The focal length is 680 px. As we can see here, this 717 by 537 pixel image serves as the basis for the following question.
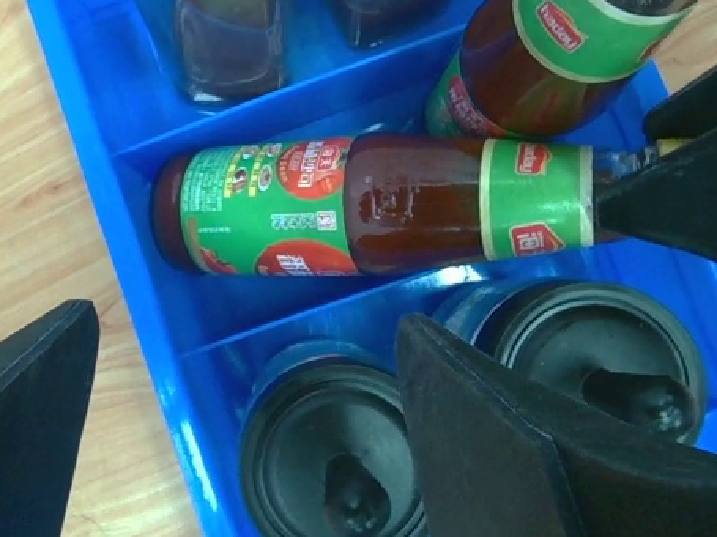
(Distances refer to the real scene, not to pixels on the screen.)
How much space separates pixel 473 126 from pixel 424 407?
0.454 feet

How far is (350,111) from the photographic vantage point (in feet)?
0.98

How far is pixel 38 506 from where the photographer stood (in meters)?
0.11

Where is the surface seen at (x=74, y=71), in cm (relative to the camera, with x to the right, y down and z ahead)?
(-10.1, -7.1, 22.8)

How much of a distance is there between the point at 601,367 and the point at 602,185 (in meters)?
0.05

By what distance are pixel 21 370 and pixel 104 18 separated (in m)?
0.24

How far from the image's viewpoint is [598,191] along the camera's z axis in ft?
0.70

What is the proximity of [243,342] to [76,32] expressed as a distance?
0.15 m

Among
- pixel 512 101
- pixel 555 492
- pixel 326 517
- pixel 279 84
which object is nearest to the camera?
pixel 555 492

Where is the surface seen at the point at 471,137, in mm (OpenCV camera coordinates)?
(38, -45, 242)

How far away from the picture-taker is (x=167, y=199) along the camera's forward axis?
261 millimetres

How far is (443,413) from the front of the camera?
11.8 cm

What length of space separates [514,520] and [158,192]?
0.21 meters

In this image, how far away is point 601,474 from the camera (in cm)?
7.0

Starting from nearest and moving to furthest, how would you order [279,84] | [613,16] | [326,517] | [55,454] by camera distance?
1. [55,454]
2. [613,16]
3. [326,517]
4. [279,84]

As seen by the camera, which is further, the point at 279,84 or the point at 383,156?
the point at 279,84

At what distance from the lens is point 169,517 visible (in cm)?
30.7

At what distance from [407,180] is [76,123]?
118mm

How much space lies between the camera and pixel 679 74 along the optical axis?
0.34 meters

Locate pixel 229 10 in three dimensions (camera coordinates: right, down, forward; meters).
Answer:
(-0.042, -0.083, 0.212)

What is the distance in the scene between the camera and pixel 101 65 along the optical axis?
27.9 centimetres

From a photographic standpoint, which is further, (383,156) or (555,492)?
(383,156)

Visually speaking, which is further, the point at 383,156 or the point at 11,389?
the point at 383,156
